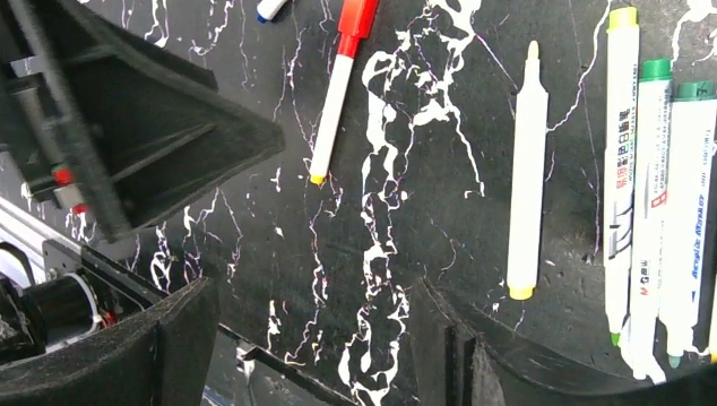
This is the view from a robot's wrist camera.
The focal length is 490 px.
The camera depth at the surface at (647, 98) is 18.5 centimetres.
The camera is separated from the surface at (482, 329) by 9.9 centimetres.
The distance separating the surface at (495, 143) and the surface at (97, 269) is roughly 42.1 centimetres.
The distance from the camera to the surface at (495, 143) is 22.9 centimetres.
Weighing the surface at (495, 283) against the surface at (362, 232) for camera distance, the nearer is the surface at (495, 283).
For the surface at (160, 3) versus the surface at (97, 269), closer to the camera is the surface at (160, 3).
